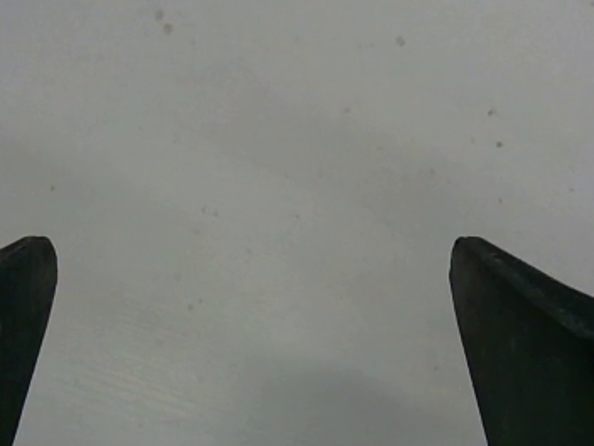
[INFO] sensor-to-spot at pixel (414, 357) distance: 42 cm.
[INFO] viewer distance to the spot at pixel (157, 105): 40 cm.
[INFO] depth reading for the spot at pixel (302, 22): 47 cm.
